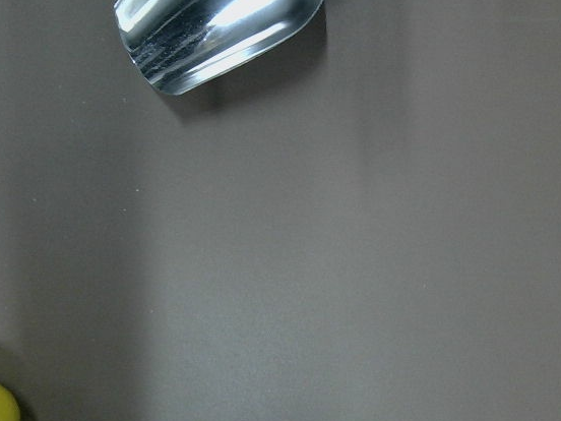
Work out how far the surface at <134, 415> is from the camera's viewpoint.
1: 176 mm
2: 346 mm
2
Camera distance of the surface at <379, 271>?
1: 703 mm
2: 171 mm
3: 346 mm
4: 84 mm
3
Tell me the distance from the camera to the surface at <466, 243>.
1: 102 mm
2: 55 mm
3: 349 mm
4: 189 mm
3
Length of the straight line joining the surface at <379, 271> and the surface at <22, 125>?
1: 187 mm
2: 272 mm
2
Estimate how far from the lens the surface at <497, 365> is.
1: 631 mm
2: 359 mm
2
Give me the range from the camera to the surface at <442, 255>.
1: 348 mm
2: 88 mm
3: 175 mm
1
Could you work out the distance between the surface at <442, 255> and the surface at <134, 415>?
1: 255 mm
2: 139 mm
1
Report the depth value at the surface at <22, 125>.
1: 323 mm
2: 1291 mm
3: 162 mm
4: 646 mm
1
